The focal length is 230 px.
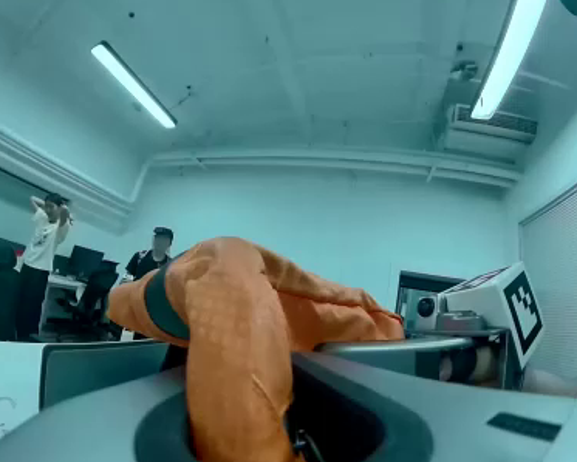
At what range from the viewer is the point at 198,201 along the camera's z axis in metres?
3.108

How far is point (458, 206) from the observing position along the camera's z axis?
2304mm

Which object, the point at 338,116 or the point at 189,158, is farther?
the point at 189,158

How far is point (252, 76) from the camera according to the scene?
2270 mm

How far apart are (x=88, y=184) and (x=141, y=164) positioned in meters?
1.150

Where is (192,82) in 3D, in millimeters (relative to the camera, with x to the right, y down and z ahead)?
(-1118, -1782, 2400)

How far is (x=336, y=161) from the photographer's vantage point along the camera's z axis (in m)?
2.531

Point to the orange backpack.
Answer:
[238, 354]

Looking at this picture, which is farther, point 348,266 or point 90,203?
point 90,203

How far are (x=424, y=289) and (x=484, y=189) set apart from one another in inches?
55.62

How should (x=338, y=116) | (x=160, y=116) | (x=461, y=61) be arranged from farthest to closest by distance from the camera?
(x=338, y=116) → (x=160, y=116) → (x=461, y=61)

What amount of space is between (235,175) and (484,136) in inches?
115.09

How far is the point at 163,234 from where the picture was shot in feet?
6.494

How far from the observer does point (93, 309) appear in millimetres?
2291

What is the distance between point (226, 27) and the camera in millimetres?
1747

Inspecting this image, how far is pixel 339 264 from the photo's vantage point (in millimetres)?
2419

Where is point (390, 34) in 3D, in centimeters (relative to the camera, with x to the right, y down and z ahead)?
(90.5, -171.2, 162.6)

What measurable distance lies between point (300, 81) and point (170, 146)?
96.71 inches
